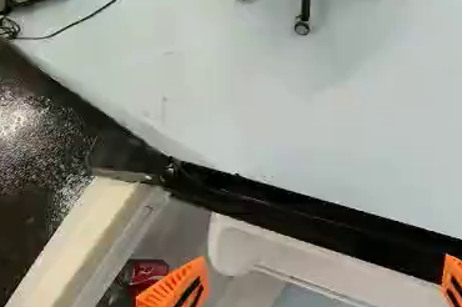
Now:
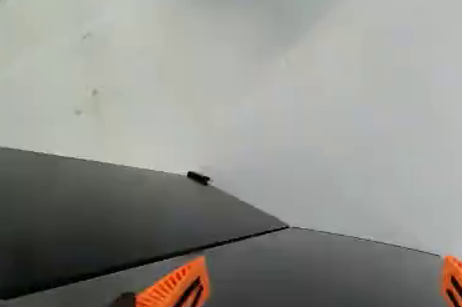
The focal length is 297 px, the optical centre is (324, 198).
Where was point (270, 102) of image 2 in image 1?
[318, 125]
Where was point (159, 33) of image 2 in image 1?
[231, 59]
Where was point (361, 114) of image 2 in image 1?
[397, 143]
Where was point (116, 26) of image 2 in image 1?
[195, 50]
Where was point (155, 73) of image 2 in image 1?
[221, 90]
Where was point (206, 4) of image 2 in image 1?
[275, 42]
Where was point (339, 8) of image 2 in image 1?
[386, 58]
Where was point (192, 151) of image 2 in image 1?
[242, 158]
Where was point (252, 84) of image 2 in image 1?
[305, 108]
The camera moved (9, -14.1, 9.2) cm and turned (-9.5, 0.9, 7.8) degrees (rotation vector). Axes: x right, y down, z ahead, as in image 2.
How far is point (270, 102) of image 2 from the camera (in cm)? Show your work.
Match in image 1: (318, 125)
Lens distortion: small
Without the rotation = (318, 125) rotated by (9.5, -0.9, -7.8) degrees = (299, 72)
Disparity in y = 72 - 102 = -30 px
Pixels from centre = 72 - 198 = -126 px
Depth = (focal length * move down - pixels from centre * move ahead) / disparity = (297 * (-14.1) - (-126) * 9.2) / (-30) = (-4187.7 - (-1159.2)) / (-30) = -3028.5 / (-30) = 101.0 cm
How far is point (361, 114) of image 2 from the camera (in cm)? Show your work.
Match in image 1: (397, 143)
Lens distortion: small
Without the rotation = (397, 143) rotated by (9.5, -0.9, -7.8) degrees = (384, 81)
Disparity in y = 81 - 114 = -33 px
Pixels from centre = 81 - 198 = -117 px
Depth = (focal length * move down - pixels from centre * move ahead) / disparity = (297 * (-14.1) - (-117) * 9.2) / (-33) = (-4187.7 - (-1076.4)) / (-33) = -3111.3 / (-33) = 94.3 cm
